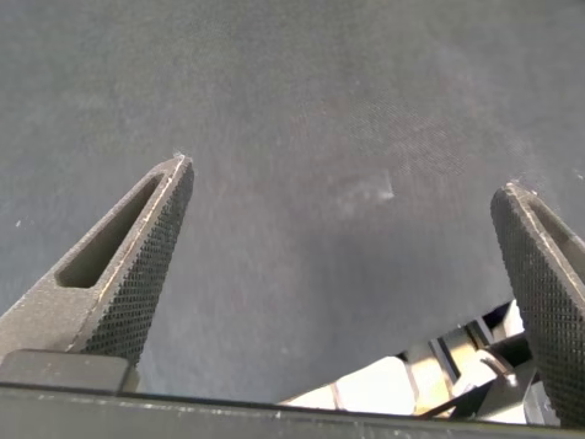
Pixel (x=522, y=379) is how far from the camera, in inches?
14.2 in.
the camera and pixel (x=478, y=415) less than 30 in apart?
Yes.
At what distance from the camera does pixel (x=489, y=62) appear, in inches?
12.2 in.
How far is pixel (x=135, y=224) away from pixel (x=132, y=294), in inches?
0.7 in.
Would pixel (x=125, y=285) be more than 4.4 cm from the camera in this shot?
Yes.
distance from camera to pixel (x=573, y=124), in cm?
32.3 cm.
